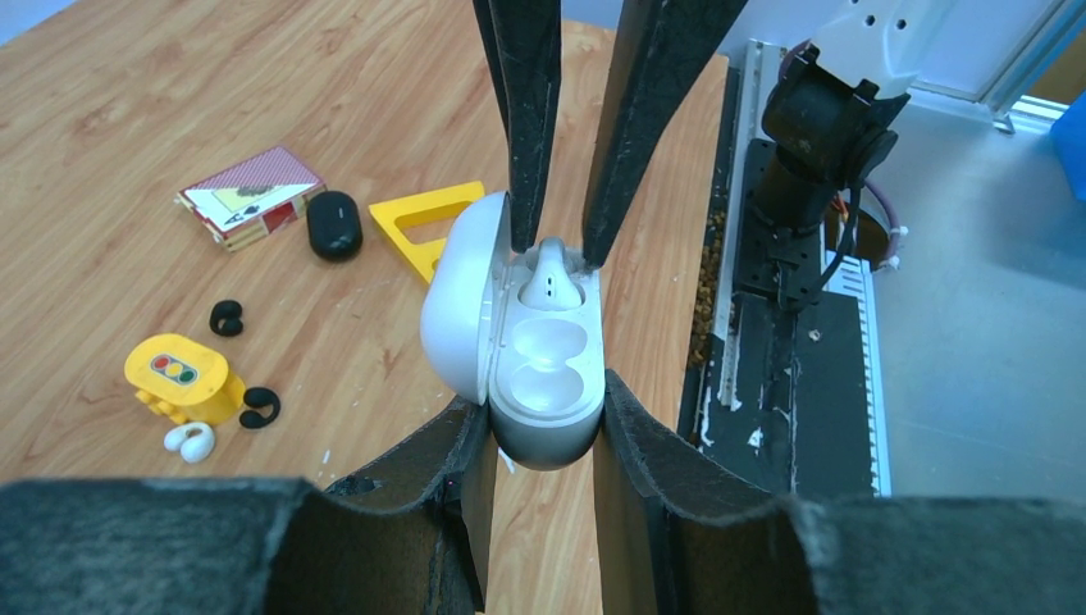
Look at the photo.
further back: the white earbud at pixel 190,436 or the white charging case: The white earbud
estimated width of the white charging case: 4.9 centimeters
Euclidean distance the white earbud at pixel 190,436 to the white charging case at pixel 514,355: 31.3 centimeters
